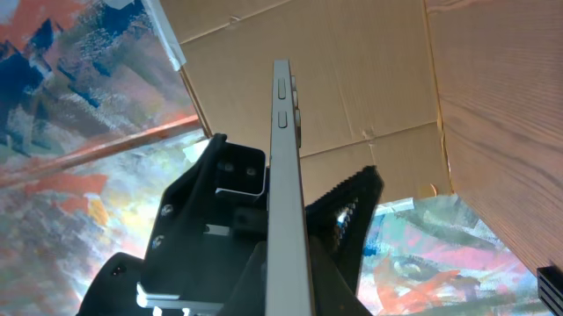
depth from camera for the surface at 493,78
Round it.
43 cm
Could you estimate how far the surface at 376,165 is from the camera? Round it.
78 cm
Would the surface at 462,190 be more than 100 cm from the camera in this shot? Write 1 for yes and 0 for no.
0
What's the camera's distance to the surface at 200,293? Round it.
14 cm
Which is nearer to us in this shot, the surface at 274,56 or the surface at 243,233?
The surface at 243,233
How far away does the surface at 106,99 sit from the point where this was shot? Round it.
81 cm
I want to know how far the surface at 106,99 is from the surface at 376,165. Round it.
78 cm
